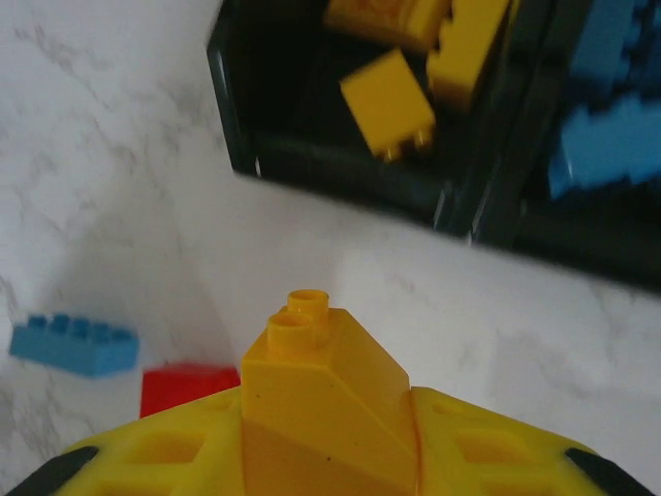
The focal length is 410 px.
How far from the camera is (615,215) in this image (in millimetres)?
186

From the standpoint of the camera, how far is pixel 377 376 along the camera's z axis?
82 millimetres

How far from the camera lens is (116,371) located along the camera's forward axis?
233 mm

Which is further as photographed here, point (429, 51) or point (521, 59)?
point (429, 51)

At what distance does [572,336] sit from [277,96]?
0.184 metres

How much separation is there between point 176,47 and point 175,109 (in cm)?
4.2

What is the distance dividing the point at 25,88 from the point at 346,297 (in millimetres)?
282

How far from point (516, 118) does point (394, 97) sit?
69 millimetres

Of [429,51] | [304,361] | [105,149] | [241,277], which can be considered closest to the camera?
[304,361]

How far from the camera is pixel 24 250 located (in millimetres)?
280

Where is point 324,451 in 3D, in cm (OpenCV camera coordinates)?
(-0.1, 3.6, 7.2)

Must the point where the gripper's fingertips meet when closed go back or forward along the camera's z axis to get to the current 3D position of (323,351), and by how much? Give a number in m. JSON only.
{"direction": "back", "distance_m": 0.019}

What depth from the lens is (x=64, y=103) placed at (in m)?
0.282

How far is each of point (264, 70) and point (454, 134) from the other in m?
0.098

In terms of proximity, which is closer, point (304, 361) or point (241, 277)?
point (304, 361)

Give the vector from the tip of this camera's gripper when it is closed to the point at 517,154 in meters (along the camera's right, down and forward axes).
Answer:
(0.064, -0.069, 0.045)

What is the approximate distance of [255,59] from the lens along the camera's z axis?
0.180 m

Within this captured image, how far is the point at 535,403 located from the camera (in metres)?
0.190

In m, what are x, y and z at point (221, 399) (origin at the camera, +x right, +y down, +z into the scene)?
(-0.022, 0.030, 0.083)

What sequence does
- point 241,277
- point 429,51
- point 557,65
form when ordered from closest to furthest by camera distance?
point 557,65 → point 429,51 → point 241,277

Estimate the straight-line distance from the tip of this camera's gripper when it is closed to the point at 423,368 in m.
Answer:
0.123

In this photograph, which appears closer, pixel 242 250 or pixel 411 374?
pixel 411 374

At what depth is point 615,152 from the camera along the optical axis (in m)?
0.131

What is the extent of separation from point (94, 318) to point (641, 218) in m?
0.308

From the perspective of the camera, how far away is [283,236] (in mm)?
231

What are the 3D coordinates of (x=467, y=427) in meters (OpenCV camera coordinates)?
(0.024, 0.031, 0.071)

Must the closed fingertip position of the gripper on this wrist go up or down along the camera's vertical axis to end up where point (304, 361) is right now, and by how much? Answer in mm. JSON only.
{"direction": "up", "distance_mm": 17}
